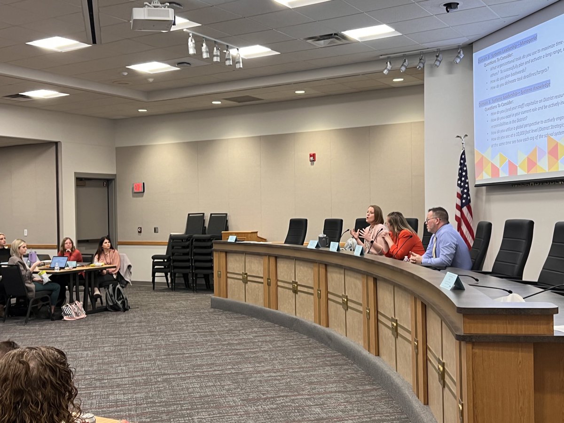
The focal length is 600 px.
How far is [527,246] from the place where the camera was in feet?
16.0

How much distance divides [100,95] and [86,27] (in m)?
3.88

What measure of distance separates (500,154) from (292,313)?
315 cm

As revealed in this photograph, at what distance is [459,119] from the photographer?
8070 millimetres

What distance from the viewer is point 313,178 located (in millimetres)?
10812

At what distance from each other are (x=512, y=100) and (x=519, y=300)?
16.2ft

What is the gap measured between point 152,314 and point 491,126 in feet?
17.2

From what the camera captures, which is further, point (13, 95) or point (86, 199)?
point (86, 199)

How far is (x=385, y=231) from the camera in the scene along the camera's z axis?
6.42m

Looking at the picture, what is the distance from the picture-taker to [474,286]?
344 cm

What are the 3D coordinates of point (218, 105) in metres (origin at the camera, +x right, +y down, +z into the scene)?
(-1.22, -2.04, 11.59)

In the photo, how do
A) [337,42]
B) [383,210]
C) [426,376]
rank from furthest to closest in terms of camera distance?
[383,210], [337,42], [426,376]

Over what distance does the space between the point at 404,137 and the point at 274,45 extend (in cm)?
317

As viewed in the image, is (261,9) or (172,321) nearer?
(261,9)

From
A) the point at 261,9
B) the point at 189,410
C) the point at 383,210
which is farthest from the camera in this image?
the point at 383,210

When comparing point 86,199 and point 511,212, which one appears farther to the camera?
point 86,199

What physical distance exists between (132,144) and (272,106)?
3482 millimetres

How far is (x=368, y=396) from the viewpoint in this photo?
4.50m

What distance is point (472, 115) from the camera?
799cm

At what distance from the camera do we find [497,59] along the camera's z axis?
23.7 ft

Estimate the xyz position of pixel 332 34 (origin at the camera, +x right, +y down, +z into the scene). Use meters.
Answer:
(0.62, -2.18, 7.37)

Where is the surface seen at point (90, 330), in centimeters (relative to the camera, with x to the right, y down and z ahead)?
(-239, 149, 748)

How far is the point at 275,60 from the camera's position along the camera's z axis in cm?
863
